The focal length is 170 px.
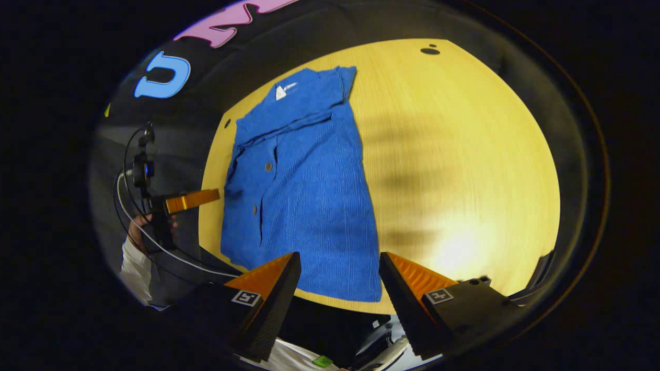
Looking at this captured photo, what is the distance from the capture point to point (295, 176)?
307 millimetres

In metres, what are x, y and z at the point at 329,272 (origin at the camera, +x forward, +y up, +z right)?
(0.230, -0.155, -0.001)

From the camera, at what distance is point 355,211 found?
0.237m

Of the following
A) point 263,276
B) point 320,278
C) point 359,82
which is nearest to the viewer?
point 263,276

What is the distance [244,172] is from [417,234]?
0.423 metres

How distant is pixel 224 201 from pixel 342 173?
1.264ft

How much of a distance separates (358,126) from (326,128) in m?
0.059

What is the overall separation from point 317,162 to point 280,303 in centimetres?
24.9

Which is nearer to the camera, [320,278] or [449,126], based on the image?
[449,126]

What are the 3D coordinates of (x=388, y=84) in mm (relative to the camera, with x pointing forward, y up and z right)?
(263, 230, 117)

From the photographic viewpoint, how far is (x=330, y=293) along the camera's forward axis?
217mm

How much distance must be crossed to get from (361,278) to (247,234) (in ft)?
0.921

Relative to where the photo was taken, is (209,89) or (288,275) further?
(209,89)

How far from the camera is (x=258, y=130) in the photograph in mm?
413

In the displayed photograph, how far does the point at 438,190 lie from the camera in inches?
7.52

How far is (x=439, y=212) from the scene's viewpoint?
0.184 m

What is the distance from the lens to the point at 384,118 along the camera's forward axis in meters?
0.254

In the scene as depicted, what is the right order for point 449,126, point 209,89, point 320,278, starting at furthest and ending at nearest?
1. point 209,89
2. point 320,278
3. point 449,126

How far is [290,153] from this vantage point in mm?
334

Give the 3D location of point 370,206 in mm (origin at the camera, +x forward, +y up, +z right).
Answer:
(230, -33, 58)

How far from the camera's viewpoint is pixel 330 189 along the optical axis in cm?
26.4

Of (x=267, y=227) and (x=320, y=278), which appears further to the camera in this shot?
(x=267, y=227)

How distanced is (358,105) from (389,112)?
6.7 centimetres
